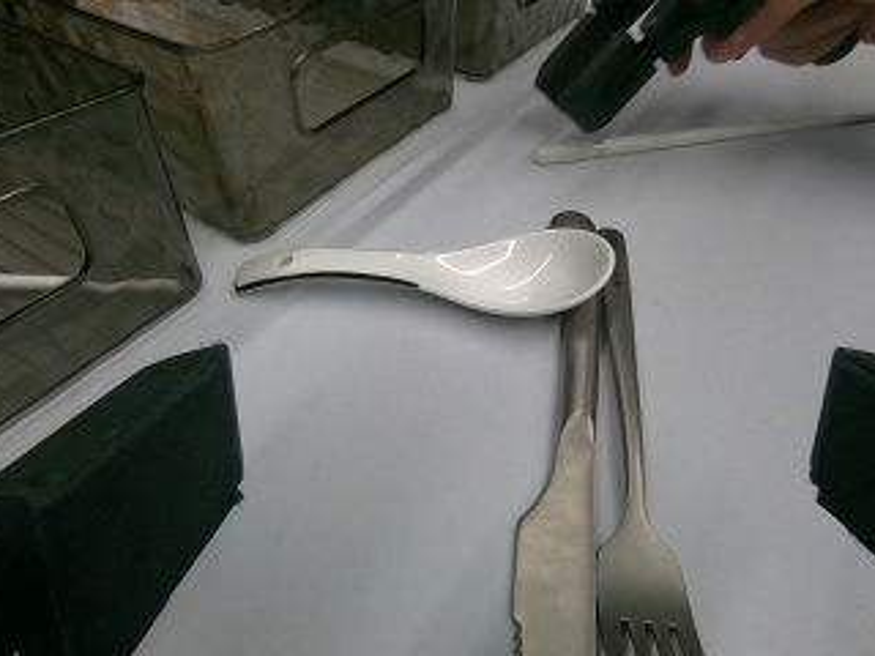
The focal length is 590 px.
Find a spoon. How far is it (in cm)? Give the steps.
Location: (531, 274)
Opposite edges: (239, 273), (608, 273)
Span in the image = 608 - 239 = 369 px
Actual span: about 13.4 cm
Distance = focal length * actual span / span in the image = 590 * 13.4 / 369 = 21.4 cm
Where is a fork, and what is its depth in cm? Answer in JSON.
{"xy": [643, 605], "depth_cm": 14.4}
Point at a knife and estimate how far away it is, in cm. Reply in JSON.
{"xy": [556, 608], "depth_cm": 14.6}
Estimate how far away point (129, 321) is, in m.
0.19
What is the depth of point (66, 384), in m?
0.18
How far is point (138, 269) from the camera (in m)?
0.19
